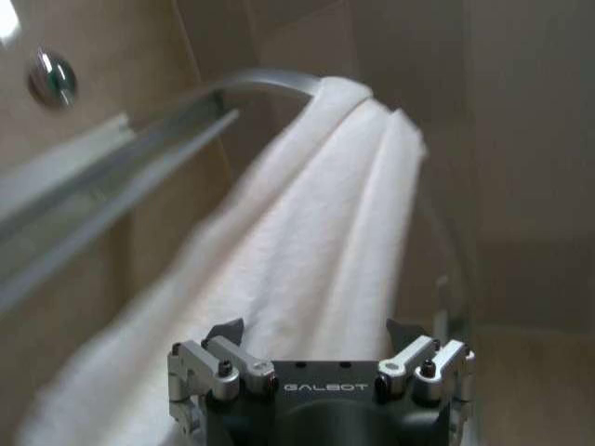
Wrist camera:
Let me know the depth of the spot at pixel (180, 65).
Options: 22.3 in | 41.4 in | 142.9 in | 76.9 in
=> 41.4 in
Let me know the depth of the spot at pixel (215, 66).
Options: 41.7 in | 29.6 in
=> 41.7 in
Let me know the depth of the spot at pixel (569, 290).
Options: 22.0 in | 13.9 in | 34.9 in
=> 34.9 in
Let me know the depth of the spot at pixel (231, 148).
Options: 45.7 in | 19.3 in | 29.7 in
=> 45.7 in
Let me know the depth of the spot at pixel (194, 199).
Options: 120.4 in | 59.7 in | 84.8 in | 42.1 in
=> 42.1 in
